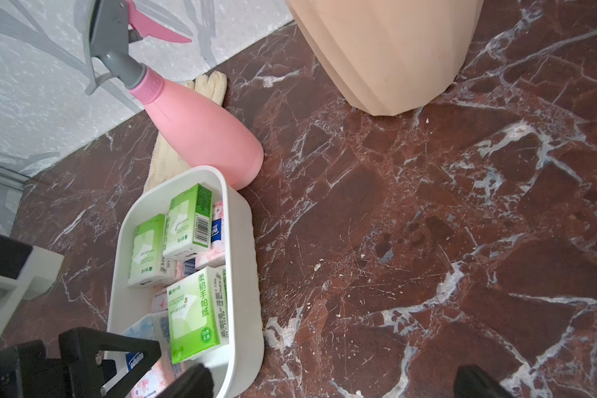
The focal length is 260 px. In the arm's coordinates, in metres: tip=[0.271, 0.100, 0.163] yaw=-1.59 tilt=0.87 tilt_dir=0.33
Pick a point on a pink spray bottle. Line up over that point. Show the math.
Pink spray bottle: pixel (201, 132)
Going straight down, the gripper lands at: (399, 346)
Gap right in the picture ≈ -0.187 m
Gap up in the picture ≈ 0.203 m
Picture right, in the arm's axes = (cos(yaw), sin(yaw)) = (cos(-1.59), sin(-1.59)) = (-0.019, -1.000)
Picture up, in the arm's axes = (-sin(yaw), cos(yaw)) = (1.000, -0.019)
Move = gap right × picture right + gap up × picture up = -0.187 × (-0.019, -1.000) + 0.203 × (1.000, -0.019) = (0.207, 0.183) m
Target = tip + move = (0.271, 0.100) + (0.207, 0.183) = (0.478, 0.283) m
Distance to move = √(0.207² + 0.183²) = 0.276 m
Lined up before moving (within 0.02 m)? 0.276 ≥ 0.02, so no
